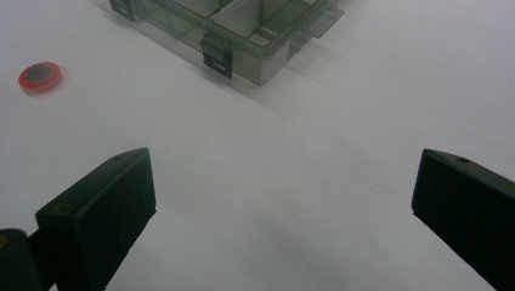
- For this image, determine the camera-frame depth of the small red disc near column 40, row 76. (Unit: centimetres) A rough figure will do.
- approximately 20 centimetres
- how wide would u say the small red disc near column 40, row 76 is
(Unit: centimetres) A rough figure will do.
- approximately 3 centimetres
